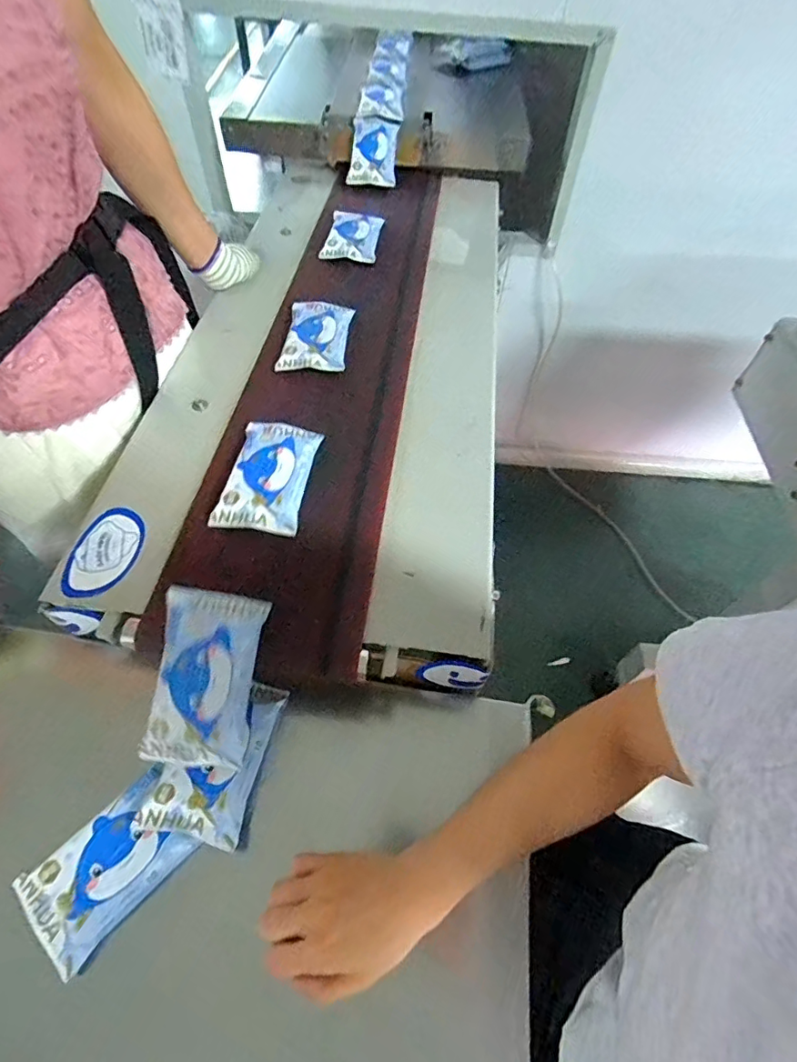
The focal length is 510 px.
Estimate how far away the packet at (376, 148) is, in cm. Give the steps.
Opposite edges: (376, 117), (370, 186)
Actual size ~ 13.1 cm
Size in pixels = sqrt((376 - 370)**2 + (186 - 117)**2) = 69 px
Distance from the camera = focal length * actual size / size in pixels = 510 * 13.1 / 69 = 96.8 cm
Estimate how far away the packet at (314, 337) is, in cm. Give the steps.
Opposite edges: (273, 367), (345, 367)
Actual size ~ 9.7 cm
Size in pixels = 345 - 273 = 72 px
Distance from the camera = focal length * actual size / size in pixels = 510 * 9.7 / 72 = 68.7 cm
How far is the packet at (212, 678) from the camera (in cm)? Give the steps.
Opposite edges: (219, 593), (190, 767)
Actual size ~ 14.9 cm
Size in pixels = sqrt((219 - 190)**2 + (767 - 593)**2) = 176 px
Distance from the camera = focal length * actual size / size in pixels = 510 * 14.9 / 176 = 43.2 cm
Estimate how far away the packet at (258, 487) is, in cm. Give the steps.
Opposite edges: (283, 423), (252, 531)
Actual size ~ 11.9 cm
Size in pixels = sqrt((283 - 252)**2 + (531 - 423)**2) = 112 px
Distance from the camera = focal length * actual size / size in pixels = 510 * 11.9 / 112 = 54.2 cm
